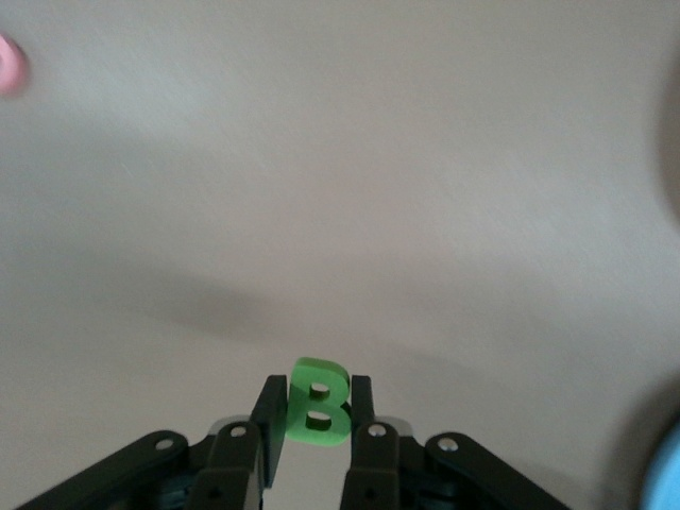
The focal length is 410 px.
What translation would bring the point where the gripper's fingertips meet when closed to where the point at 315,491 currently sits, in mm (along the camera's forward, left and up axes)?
(112, 9, -94)

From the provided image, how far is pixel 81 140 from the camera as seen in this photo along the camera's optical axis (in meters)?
0.238

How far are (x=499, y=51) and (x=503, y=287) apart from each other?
139 millimetres

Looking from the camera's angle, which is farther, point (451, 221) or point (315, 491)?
point (315, 491)

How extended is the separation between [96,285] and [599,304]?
12.41 inches

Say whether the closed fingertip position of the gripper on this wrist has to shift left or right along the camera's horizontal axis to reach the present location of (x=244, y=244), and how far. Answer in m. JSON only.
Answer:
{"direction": "left", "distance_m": 0.049}

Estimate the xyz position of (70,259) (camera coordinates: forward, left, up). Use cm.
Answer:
(24.9, 16.6, 0.0)

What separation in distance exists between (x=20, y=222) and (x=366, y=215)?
20.7cm

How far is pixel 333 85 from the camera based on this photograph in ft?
0.773

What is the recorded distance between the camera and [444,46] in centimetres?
23.4

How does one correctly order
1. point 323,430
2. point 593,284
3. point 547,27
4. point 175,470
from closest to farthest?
1. point 175,470
2. point 323,430
3. point 547,27
4. point 593,284

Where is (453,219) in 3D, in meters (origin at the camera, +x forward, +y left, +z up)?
(0.249, -0.066, 0.024)

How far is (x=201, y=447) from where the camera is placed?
11.8 cm

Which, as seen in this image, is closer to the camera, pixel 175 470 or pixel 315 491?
pixel 175 470

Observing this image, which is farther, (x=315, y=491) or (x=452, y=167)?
(x=315, y=491)

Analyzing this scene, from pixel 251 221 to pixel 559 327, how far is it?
0.205m

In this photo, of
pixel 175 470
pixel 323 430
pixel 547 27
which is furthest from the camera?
pixel 547 27

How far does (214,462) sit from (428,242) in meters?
0.183

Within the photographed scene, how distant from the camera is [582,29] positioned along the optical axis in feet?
0.766

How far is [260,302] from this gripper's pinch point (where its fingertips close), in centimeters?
10.6

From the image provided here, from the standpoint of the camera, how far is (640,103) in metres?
0.241

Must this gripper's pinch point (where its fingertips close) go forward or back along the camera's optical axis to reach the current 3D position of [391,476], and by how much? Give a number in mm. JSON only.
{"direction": "back", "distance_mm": 72}

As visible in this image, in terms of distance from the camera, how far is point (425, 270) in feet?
0.833

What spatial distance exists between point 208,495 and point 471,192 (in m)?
0.212

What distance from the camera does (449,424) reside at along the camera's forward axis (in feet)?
0.887

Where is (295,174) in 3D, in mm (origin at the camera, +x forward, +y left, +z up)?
(243, 28, 50)

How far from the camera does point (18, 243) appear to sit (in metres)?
0.246
